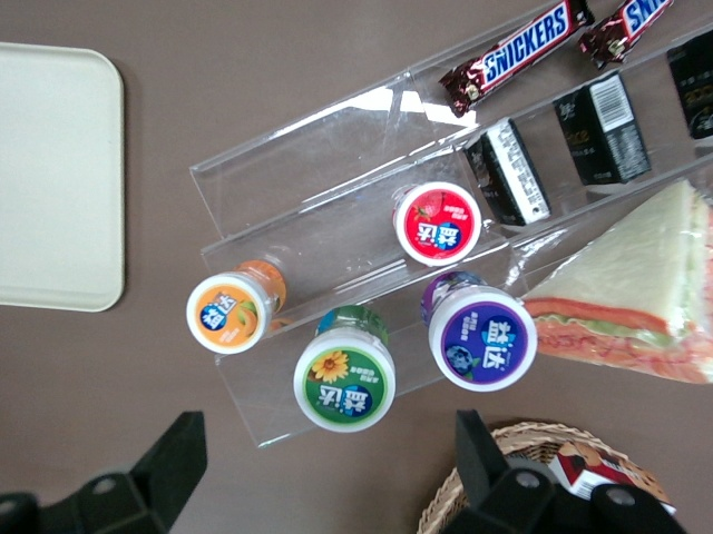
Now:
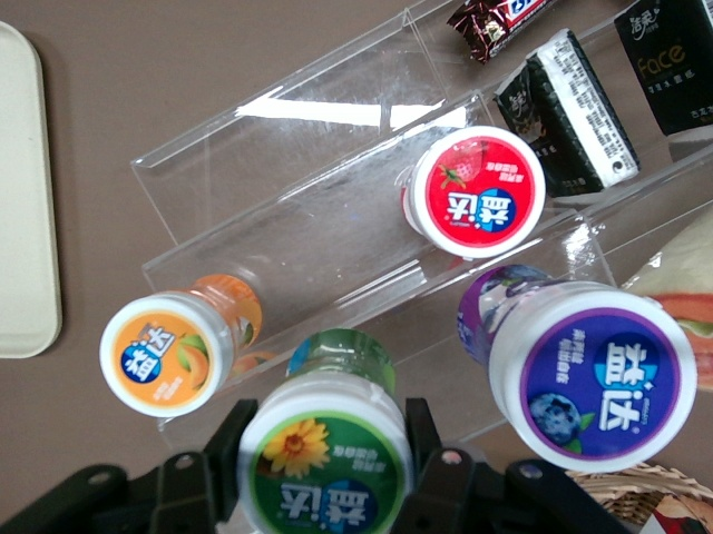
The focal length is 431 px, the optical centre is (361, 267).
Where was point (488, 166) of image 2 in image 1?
[445, 208]
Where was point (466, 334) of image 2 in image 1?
[424, 314]
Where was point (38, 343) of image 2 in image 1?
[105, 301]
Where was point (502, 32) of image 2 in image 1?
[478, 94]
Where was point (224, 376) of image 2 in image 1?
[265, 330]
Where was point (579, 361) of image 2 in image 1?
[474, 329]
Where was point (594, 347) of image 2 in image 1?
[482, 322]
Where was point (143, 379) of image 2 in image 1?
[213, 328]
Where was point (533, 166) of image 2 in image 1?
[473, 210]
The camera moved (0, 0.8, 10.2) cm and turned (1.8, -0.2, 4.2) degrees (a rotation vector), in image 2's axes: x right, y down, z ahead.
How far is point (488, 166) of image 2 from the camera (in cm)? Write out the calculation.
Match in image 1: (445, 208)
Lens distortion: small
Corrected for the turn = (445, 208) rotated by (-1.8, 0.2, -4.2) degrees = (442, 216)
Shift in y = 216 - 166 = 50 px
Pixels from centre = 216 - 267 = -51 px
Depth = (focal length * move down - pixels from centre * move ahead) / shift = (431 * 0.8 - (-51) * 10.2) / 50 = (344.8 - (-520.2)) / 50 = 865 / 50 = 17.3 cm
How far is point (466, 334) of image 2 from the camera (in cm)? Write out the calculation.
Match in image 1: (424, 314)
Lens distortion: small
Corrected for the turn = (424, 314) rotated by (-1.8, 0.2, -4.2) degrees = (430, 323)
Shift in x = 430 - 466 = -36 px
Pixels from centre = 430 - 361 = 69 px
Depth = (focal length * move right - pixels from centre * move ahead) / shift = (431 * 0 - 69 * 10.2) / (-36) = (0 - 703.8) / (-36) = -703.8 / (-36) = 19.5 cm
